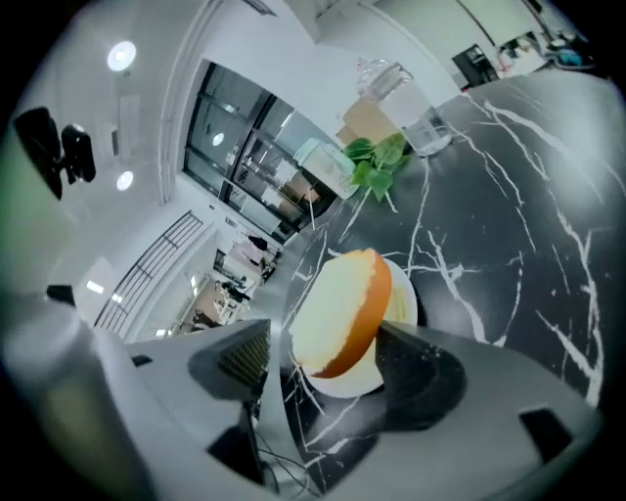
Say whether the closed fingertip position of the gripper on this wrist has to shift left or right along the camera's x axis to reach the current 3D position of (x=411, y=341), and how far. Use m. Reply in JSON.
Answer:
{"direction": "right", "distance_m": 0.047}

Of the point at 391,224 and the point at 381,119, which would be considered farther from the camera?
the point at 381,119

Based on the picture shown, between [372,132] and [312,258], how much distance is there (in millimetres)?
2714

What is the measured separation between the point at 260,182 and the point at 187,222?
2.88m

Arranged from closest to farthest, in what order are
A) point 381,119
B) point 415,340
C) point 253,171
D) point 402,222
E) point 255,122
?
point 415,340
point 402,222
point 381,119
point 255,122
point 253,171

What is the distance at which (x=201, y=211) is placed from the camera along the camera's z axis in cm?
393.1

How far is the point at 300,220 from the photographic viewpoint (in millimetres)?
3936

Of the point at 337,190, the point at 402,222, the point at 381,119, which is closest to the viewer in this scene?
the point at 402,222

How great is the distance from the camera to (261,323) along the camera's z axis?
0.251 feet

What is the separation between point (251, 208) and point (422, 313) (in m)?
4.54

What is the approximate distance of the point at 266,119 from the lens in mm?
2467

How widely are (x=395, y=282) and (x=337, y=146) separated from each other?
3.24 metres

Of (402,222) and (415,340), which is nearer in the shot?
(415,340)

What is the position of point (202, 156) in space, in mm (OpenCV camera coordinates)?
(-3226, -2625, 3092)

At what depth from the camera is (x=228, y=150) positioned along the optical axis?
9.692ft

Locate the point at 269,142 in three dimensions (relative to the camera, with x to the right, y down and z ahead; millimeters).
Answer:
(-1095, -2419, 2805)

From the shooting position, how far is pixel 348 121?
6.558ft

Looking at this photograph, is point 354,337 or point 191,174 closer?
point 354,337

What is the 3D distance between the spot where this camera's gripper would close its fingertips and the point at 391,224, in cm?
16.8

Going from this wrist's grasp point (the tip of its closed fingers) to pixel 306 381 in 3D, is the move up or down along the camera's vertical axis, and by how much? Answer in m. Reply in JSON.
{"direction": "down", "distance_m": 0.102}

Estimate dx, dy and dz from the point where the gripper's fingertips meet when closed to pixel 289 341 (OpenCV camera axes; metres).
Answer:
(-0.041, 0.100, 0.114)

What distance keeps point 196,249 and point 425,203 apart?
17.056 feet

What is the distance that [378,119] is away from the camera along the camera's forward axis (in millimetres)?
1821

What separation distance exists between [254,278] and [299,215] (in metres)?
2.54

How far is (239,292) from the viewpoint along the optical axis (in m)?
4.60

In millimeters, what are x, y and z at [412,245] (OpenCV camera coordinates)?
(104, -5, 146)

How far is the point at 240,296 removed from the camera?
14.737ft
